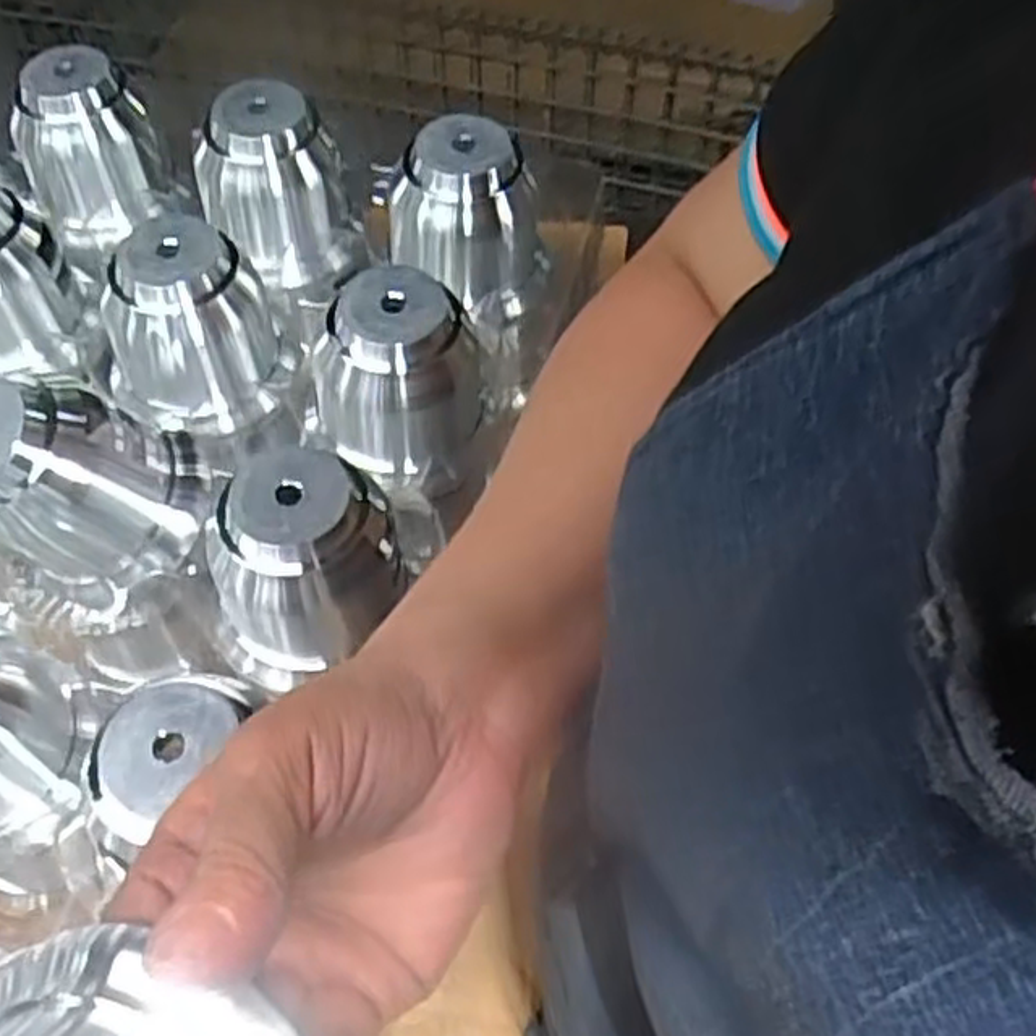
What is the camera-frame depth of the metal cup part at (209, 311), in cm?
50.3
